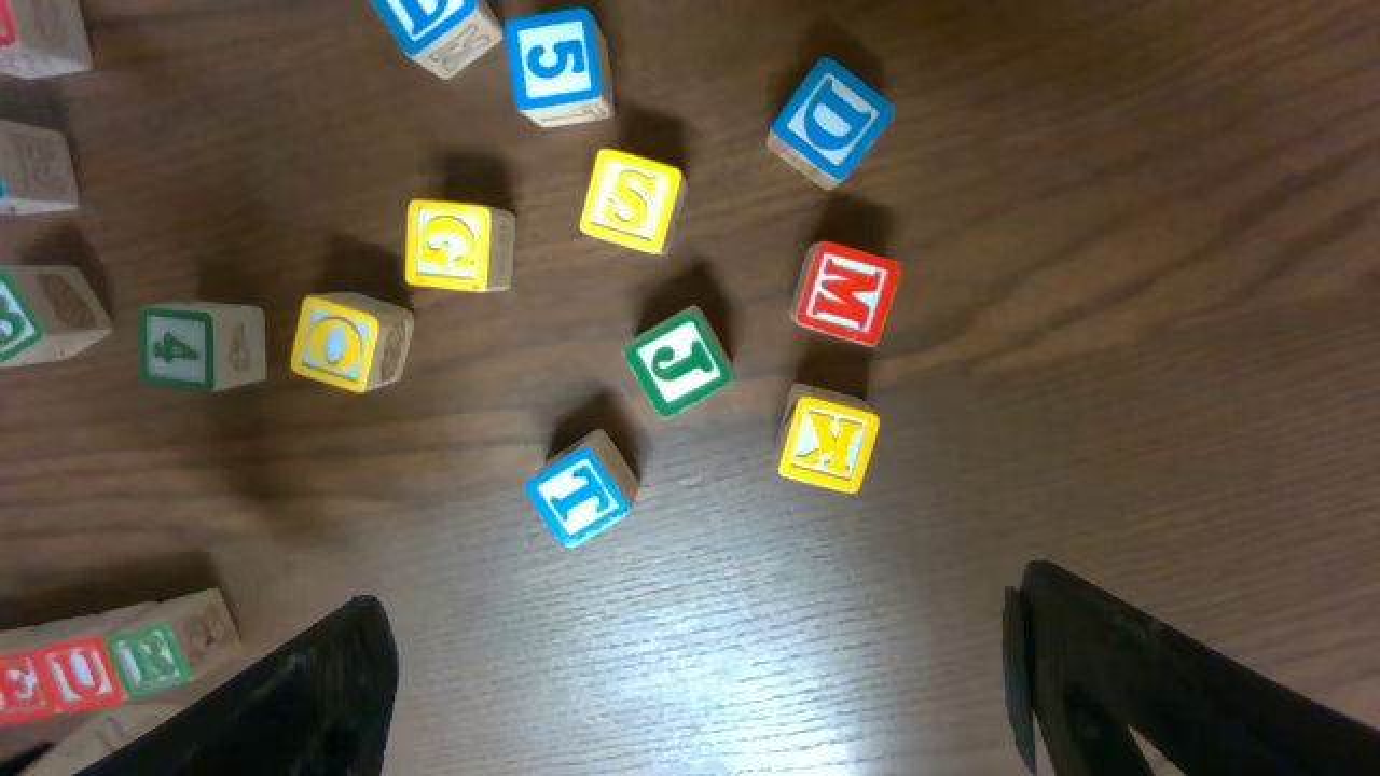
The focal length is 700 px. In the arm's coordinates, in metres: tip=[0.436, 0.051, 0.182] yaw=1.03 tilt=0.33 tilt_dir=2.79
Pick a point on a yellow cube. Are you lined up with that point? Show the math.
Yellow cube: pixel (635, 197)
Spot straight below the gripper: (715, 423)
Error right in the image ≈ -0.028 m
Error up in the image ≈ 0.084 m
Image right, in the arm's axes = (cos(yaw), sin(yaw)) = (cos(1.03), sin(1.03)) = (0.515, 0.857)
Image up, in the arm's axes = (-sin(yaw), cos(yaw)) = (-0.857, 0.515)
Move = error right · image right + error up · image up = -0.028 · (0.515, 0.857) + 0.084 · (-0.857, 0.515) = (-0.086, 0.019) m
New position = tip + move = (0.436, 0.051) + (-0.086, 0.019) = (0.350, 0.070) m
Distance to move = √((-0.086)² + 0.019²) = 0.088 m
Lined up (within 0.02 m)? 0.088 ≥ 0.02, so no
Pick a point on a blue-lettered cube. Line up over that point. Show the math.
Blue-lettered cube: pixel (557, 52)
Spot straight below the gripper: (715, 423)
Error right in the image ≈ -0.054 m
Error up in the image ≈ 0.131 m
Image right, in the arm's axes = (cos(yaw), sin(yaw)) = (cos(1.03), sin(1.03)) = (0.515, 0.857)
Image up, in the arm's axes = (-sin(yaw), cos(yaw)) = (-0.857, 0.515)
Move = error right · image right + error up · image up = -0.054 · (0.515, 0.857) + 0.131 · (-0.857, 0.515) = (-0.140, 0.021) m
New position = tip + move = (0.436, 0.051) + (-0.140, 0.021) = (0.296, 0.072) m
Distance to move = √((-0.140)² + 0.021²) = 0.142 m
Lined up before the move (within 0.02 m)? 0.142 ≥ 0.02, so no
